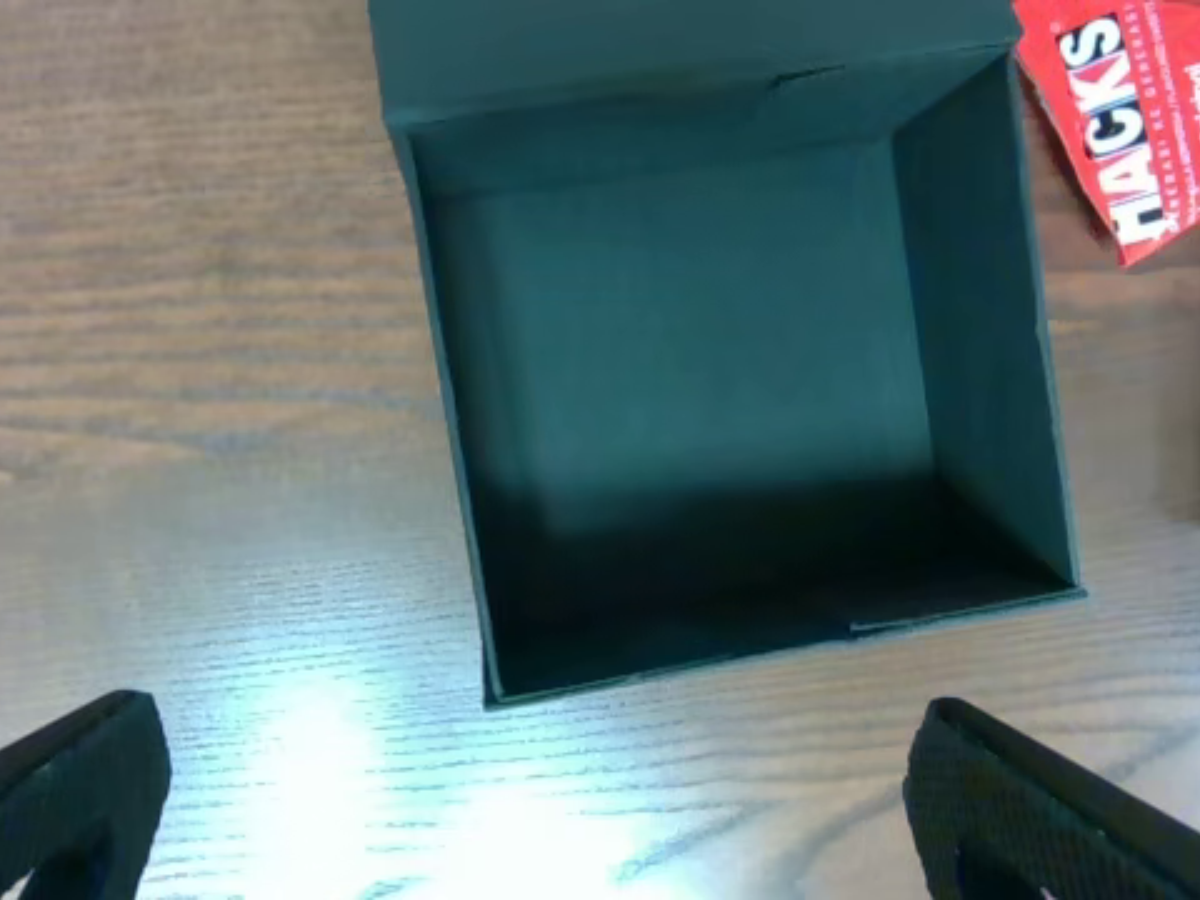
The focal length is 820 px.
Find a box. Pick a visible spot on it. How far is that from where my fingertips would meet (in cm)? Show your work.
Where the fingertips would meet: at (523, 737), depth ≈ 9.5 cm
Box: at (716, 176), depth ≈ 32.8 cm
Ahead = object depth - fingertip depth = 32.8 - 9.5 = 23.3 cm
Right of the fingertips ≈ 7.6 cm
Down from the fingertips ≈ -14.5 cm
Distance = sqrt(ahead^2 + right^2 + down^2) = sqrt(23.3^2 + 7.6^2 + (-14.5)^2) = 28.5 cm
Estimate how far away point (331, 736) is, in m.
0.331
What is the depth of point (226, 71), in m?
0.315
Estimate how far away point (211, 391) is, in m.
0.321
